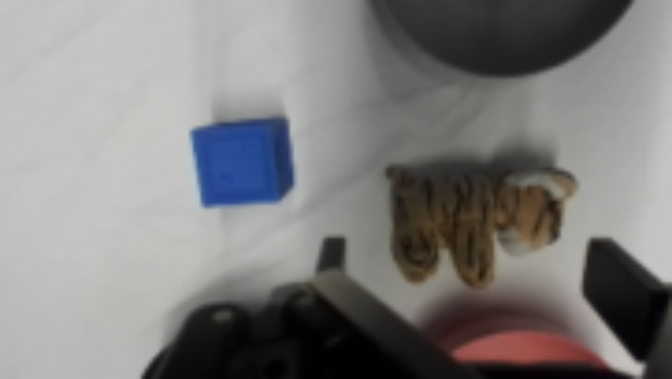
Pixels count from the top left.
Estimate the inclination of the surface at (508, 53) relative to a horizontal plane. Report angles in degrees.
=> 63 deg.
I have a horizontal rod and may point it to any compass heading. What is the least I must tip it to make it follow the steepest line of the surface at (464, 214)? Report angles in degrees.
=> 36 deg.
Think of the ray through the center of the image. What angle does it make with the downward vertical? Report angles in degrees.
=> 14 deg.
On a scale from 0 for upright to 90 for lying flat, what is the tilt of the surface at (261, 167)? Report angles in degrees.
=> 88 deg.
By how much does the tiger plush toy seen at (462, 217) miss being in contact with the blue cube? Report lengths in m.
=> 0.071 meters.
